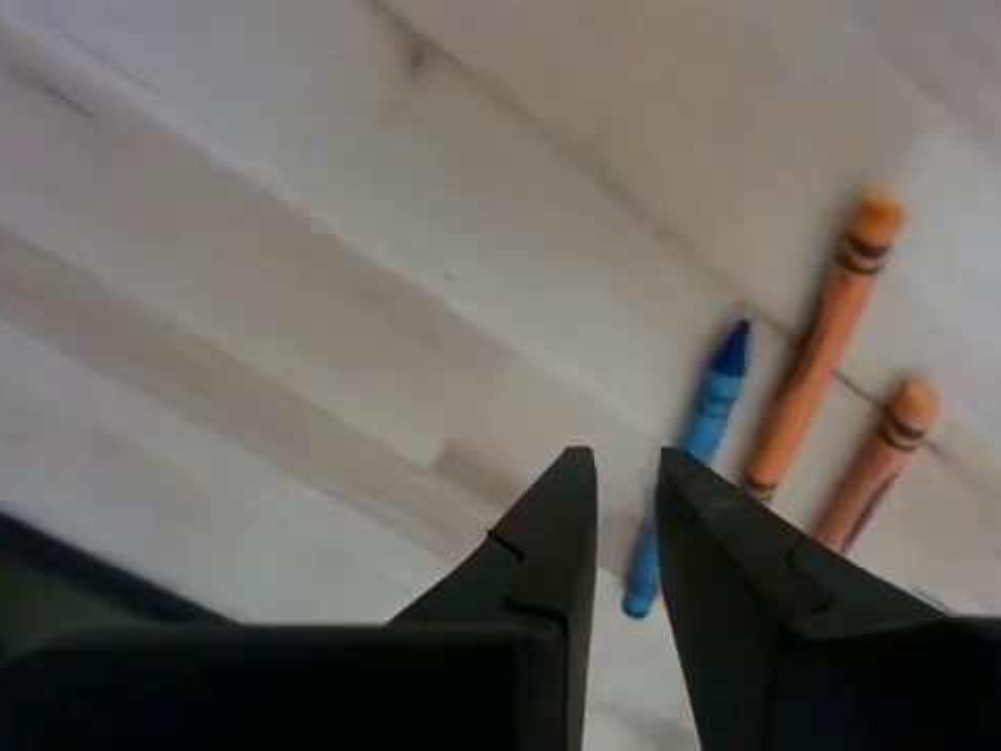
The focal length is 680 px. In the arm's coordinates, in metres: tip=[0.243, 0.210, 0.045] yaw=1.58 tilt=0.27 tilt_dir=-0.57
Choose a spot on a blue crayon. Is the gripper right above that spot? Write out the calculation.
Blue crayon: at (724, 378)
Where the gripper would land: (654, 336)
Error right in the picture ≈ 0.016 m
Error up in the picture ≈ -0.008 m
Picture right, in the arm's axes = (cos(yaw), sin(yaw)) = (cos(1.58), sin(1.58)) = (-0.009, 1.000)
Picture up, in the arm's axes = (-sin(yaw), cos(yaw)) = (-1.000, -0.009)
Move = error right * picture right + error up * picture up = 0.016 * (-0.009, 1.000) + (-0.008) * (-1.000, -0.009) = (0.008, 0.016) m
New position = tip + move = (0.243, 0.210) + (0.008, 0.016) = (0.251, 0.226) m
Length of the move = sqrt(0.008^2 + 0.016^2) = 0.018 m
Lined up (within 0.02 m)? 0.018 < 0.02, so yes
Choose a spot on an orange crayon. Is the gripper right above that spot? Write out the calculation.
Orange crayon: at (876, 226)
Where the gripper would land: (654, 336)
Error right in the picture ≈ 0.040 m
Error up in the picture ≈ 0.028 m
Picture right, in the arm's axes = (cos(yaw), sin(yaw)) = (cos(1.58), sin(1.58)) = (-0.009, 1.000)
Picture up, in the arm's axes = (-sin(yaw), cos(yaw)) = (-1.000, -0.009)
Move = error right * picture right + error up * picture up = 0.040 * (-0.009, 1.000) + 0.028 * (-1.000, -0.009) = (-0.028, 0.040) m
New position = tip + move = (0.243, 0.210) + (-0.028, 0.040) = (0.215, 0.250) m
Length of the move = sqrt((-0.028)^2 + 0.040^2) = 0.049 m
Lined up (within 0.02 m)? 0.049 >= 0.02, so no
